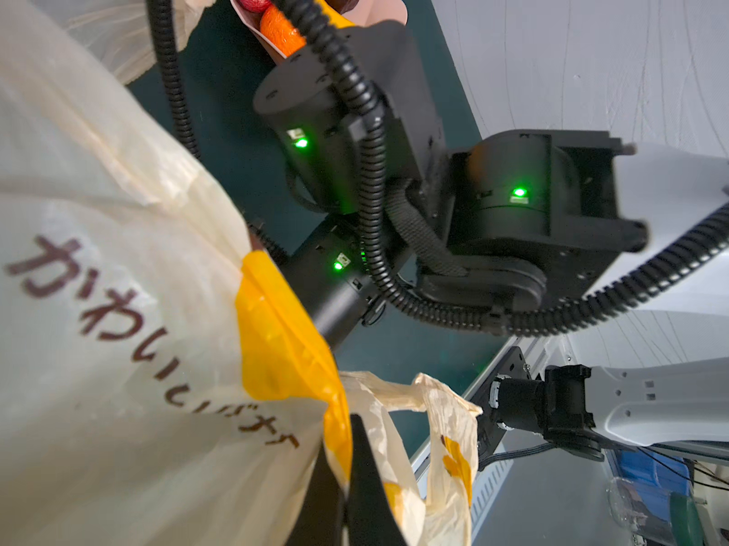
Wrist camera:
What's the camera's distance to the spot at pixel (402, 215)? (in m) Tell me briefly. The spot at pixel (402, 215) has a depth from the camera of 0.139 metres.
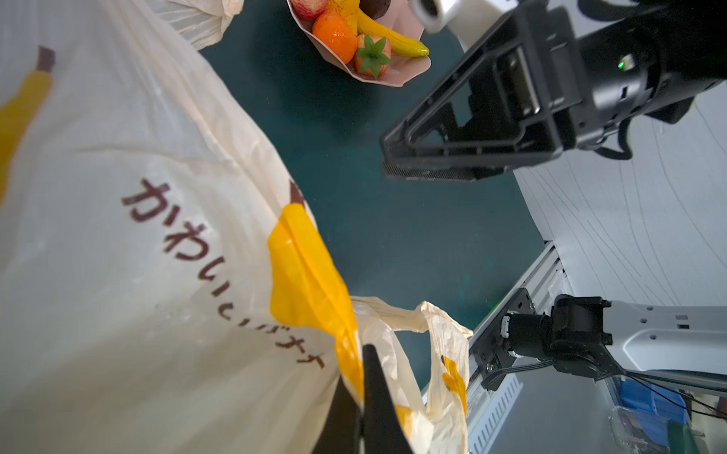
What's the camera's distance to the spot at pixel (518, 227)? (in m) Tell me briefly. The spot at pixel (518, 227) has a depth from the camera of 0.555 metres.
